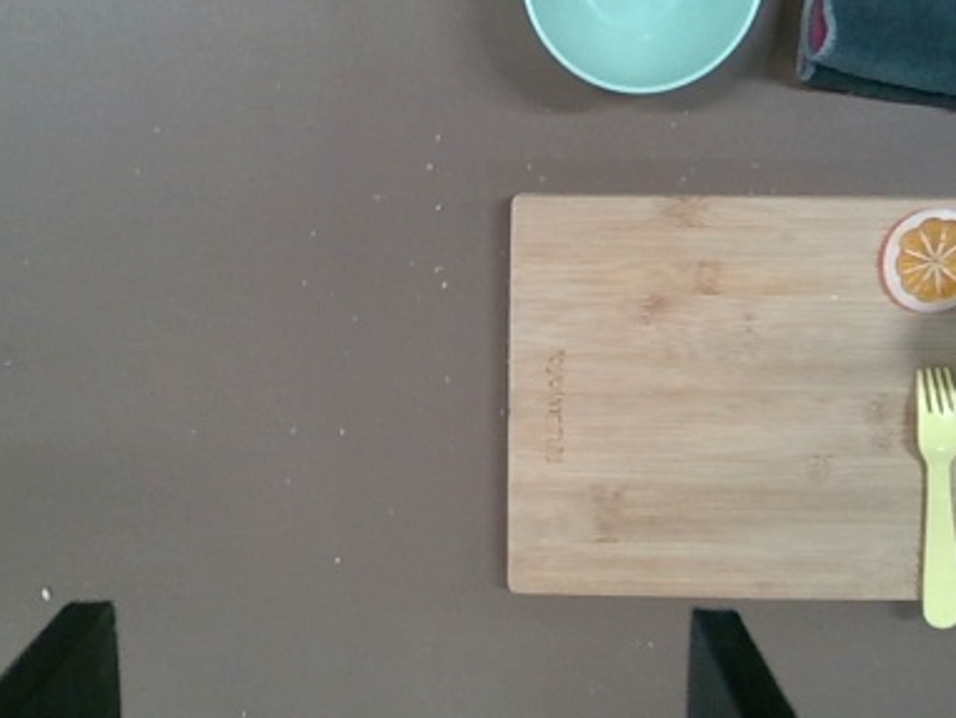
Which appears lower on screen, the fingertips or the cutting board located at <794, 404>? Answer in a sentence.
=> The fingertips are lower in the photo.
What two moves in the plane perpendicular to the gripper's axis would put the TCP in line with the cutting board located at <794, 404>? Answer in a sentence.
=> The gripper should go 0.195 m to the right and 0.056 m down.
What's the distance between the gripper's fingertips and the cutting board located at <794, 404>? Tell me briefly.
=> Something like 0.432 m.
